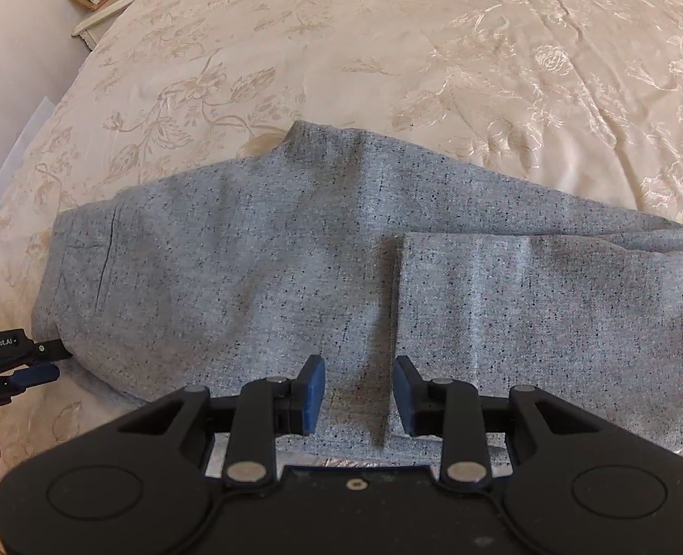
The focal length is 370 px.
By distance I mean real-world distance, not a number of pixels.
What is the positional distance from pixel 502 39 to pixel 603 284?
31.2cm

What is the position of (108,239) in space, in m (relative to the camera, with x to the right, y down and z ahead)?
(-0.207, -0.032, 0.288)

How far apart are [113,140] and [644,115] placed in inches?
24.53

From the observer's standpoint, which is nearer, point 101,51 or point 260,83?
point 260,83

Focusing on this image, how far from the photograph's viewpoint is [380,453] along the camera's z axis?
201mm

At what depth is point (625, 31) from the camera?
327 mm

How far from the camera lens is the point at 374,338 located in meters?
0.23

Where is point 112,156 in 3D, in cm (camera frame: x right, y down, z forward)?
(-28.2, -14.5, 38.3)

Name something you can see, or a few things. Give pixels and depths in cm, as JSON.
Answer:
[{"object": "folded-back leg", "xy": [550, 315], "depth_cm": 21.3}, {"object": "pants", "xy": [259, 270], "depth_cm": 26.0}]

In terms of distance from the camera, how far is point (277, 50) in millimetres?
401

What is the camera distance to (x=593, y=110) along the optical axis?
11.22 inches

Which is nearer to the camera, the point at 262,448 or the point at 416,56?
the point at 262,448

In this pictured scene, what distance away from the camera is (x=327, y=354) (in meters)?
0.23

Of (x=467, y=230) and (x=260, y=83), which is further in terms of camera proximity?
(x=260, y=83)

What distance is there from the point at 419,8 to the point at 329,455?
508 millimetres

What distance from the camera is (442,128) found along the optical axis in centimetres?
30.3

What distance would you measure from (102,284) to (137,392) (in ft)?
0.33

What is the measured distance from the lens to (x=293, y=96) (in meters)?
0.35
